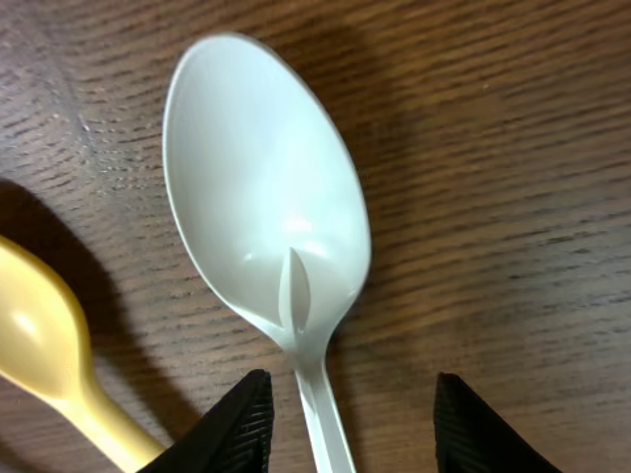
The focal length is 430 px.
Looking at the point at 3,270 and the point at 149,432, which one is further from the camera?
the point at 149,432

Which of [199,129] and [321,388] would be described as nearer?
[199,129]

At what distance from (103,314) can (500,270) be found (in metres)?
0.097

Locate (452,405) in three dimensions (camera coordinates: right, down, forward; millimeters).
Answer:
(25, 31, 75)

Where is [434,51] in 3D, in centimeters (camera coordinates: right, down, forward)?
(2.3, -3.5, 7.9)

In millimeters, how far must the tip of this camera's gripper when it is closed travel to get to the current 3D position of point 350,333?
15

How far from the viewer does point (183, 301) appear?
0.349ft

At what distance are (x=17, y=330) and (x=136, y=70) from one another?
6.9 cm

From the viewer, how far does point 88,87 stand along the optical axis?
89mm

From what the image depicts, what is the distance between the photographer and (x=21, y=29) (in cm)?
8.6

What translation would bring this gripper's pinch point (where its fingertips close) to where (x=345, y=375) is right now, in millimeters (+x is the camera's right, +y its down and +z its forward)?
(0, 1, 15)

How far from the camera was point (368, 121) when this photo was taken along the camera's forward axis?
0.279 feet

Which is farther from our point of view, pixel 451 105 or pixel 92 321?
pixel 92 321

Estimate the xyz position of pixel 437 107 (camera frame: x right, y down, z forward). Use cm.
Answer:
(2.4, -2.6, 8.2)

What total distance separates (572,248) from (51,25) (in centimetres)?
11.6

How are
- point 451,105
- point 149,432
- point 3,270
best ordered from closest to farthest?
point 451,105, point 3,270, point 149,432

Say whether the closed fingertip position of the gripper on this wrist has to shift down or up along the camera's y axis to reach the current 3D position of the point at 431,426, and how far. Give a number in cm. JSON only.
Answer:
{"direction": "down", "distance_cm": 1.7}

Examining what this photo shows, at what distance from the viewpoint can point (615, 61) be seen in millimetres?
75

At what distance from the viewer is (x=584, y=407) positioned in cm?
10.6

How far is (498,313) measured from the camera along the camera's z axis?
9.8 centimetres

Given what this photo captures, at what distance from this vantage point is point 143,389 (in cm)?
11.9

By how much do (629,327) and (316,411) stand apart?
0.081 metres

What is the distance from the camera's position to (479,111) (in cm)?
8.2

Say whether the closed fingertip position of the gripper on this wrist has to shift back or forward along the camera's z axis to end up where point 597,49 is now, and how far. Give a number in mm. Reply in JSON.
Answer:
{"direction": "back", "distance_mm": 20}

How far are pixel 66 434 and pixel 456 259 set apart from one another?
4.75 inches

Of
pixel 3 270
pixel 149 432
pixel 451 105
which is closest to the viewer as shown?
pixel 451 105

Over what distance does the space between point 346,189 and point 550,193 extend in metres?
0.043
